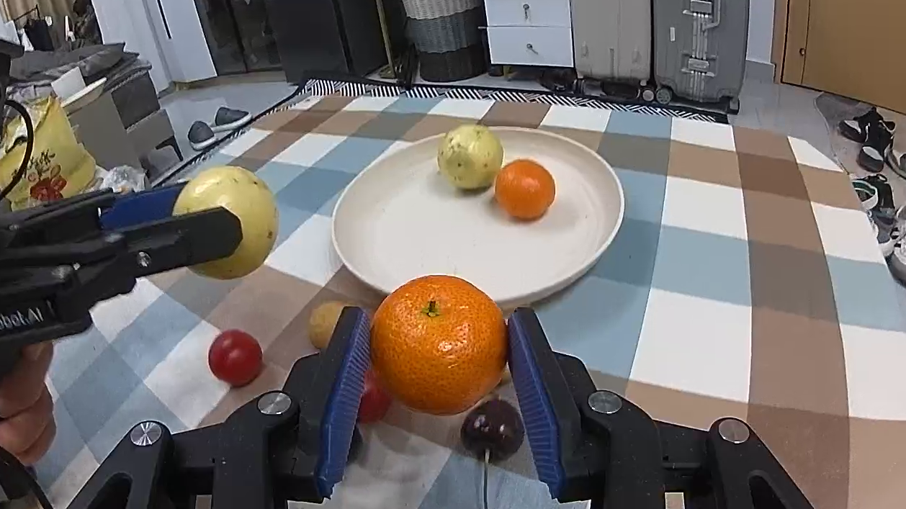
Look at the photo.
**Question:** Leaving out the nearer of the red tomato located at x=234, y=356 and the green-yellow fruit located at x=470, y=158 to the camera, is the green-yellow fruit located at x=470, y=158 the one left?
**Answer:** yes

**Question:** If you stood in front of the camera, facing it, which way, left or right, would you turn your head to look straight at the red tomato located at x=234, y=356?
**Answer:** right

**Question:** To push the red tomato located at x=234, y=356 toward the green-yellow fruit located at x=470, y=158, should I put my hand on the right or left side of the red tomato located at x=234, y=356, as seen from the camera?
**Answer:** left

